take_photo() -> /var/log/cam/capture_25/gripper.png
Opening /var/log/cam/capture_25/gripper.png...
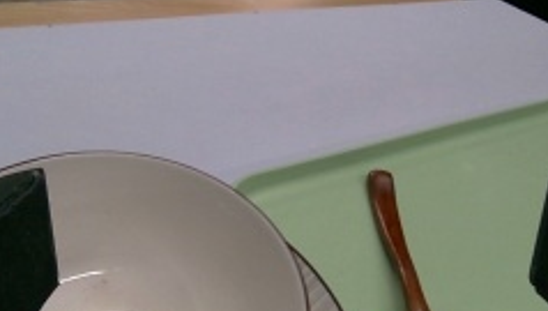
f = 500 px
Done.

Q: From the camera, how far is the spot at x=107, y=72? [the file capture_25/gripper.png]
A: 36 centimeters
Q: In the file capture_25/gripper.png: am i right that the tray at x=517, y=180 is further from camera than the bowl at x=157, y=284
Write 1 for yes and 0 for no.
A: 1
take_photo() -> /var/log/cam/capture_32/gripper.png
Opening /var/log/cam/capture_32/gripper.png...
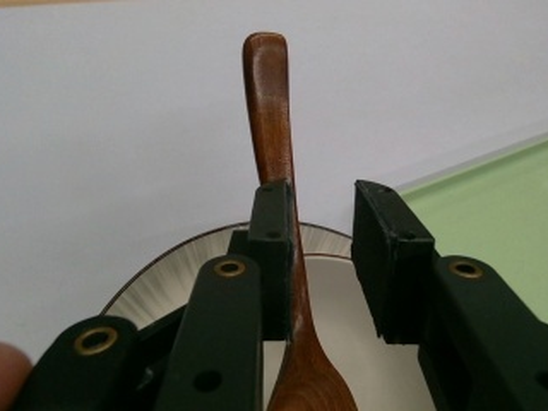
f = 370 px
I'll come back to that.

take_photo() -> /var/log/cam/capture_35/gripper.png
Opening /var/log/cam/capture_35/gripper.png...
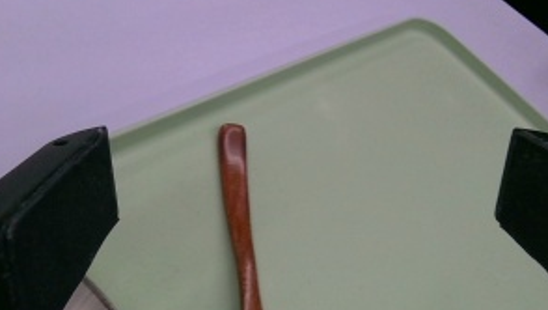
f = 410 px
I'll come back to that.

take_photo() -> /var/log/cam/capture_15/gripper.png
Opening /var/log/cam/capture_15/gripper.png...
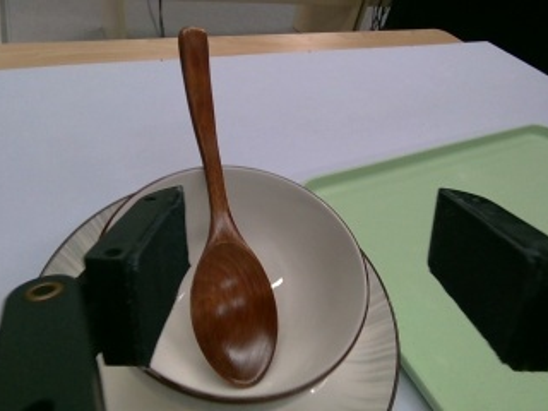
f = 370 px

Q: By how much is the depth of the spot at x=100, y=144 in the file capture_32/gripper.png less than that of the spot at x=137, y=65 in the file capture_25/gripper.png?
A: 14 centimeters
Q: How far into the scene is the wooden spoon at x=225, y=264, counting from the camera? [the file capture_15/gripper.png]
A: 18 centimeters
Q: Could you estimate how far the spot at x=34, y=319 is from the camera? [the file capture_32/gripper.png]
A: 18 centimeters
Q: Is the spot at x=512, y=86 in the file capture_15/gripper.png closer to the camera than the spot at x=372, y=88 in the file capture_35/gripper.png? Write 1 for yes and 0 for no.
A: 0
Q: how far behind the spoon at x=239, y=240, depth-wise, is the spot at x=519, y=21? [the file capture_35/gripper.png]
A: 30 centimeters
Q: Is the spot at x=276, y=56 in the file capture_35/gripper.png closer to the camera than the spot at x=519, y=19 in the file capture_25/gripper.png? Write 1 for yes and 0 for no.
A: 1
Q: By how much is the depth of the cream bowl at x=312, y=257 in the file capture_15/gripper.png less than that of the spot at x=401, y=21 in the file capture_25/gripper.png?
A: 37 centimeters
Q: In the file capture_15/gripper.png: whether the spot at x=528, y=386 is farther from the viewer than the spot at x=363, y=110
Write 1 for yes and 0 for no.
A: 0
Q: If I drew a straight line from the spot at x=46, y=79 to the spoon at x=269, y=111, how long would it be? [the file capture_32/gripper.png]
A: 20 centimeters
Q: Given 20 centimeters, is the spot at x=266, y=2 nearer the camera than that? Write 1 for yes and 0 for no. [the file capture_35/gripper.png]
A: 0
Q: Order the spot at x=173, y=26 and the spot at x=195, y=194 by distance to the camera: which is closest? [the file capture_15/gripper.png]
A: the spot at x=195, y=194
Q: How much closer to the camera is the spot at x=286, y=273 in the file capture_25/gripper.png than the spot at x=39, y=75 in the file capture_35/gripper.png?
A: 6 centimeters
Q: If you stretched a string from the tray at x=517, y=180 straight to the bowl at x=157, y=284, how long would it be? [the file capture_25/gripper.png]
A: 27 centimeters
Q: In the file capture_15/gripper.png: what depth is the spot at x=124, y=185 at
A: 27 centimeters
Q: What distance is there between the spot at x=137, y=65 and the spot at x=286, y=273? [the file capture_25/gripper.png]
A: 27 centimeters
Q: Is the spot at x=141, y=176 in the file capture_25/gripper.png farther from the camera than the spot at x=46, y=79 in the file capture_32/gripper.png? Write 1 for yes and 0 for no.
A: 0
